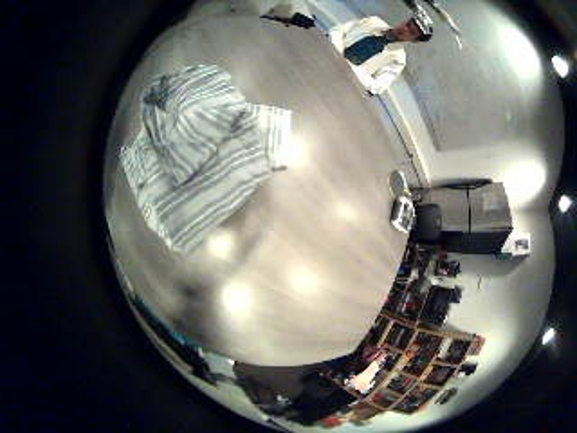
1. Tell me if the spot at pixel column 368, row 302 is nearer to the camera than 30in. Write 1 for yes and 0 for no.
1
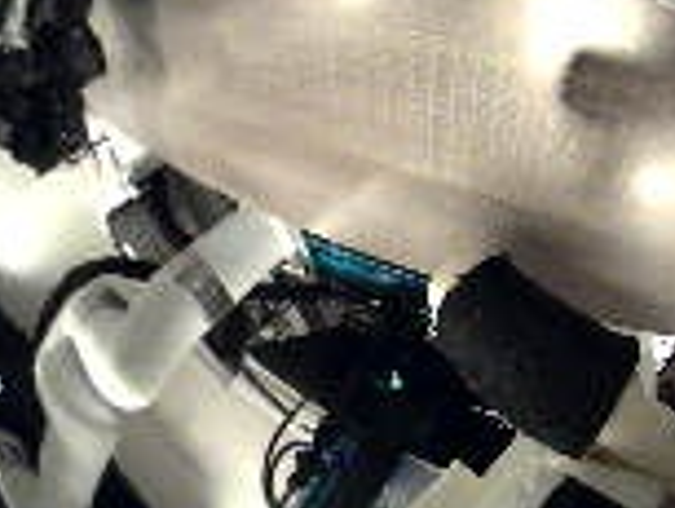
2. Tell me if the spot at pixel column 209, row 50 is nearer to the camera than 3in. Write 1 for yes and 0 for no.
0
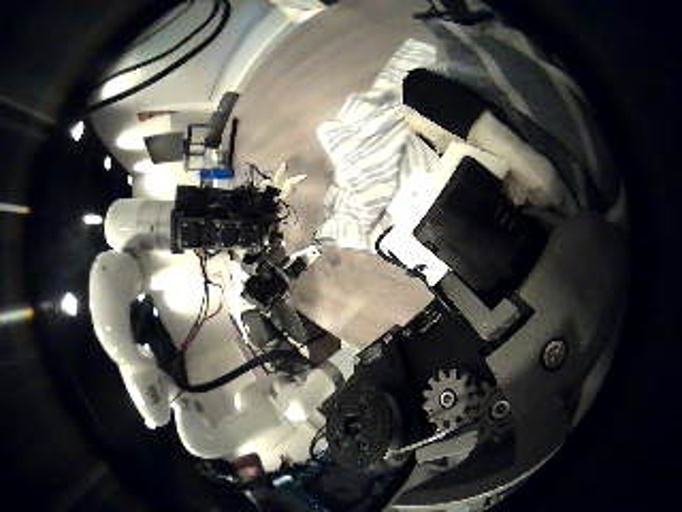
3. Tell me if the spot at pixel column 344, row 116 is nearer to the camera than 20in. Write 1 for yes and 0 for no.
1
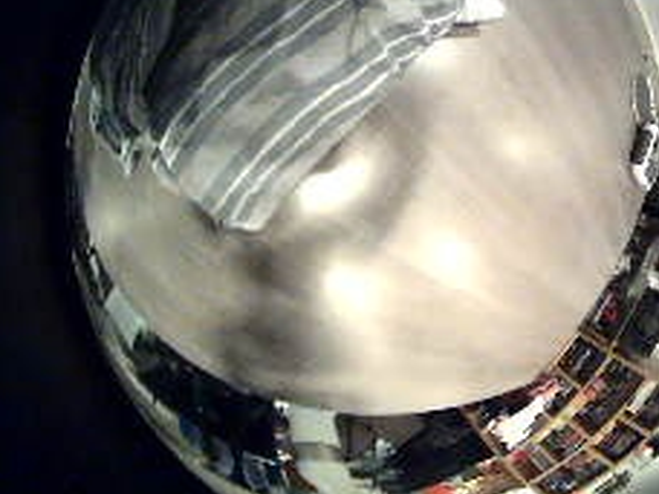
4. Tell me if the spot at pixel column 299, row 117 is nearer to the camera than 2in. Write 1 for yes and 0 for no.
0
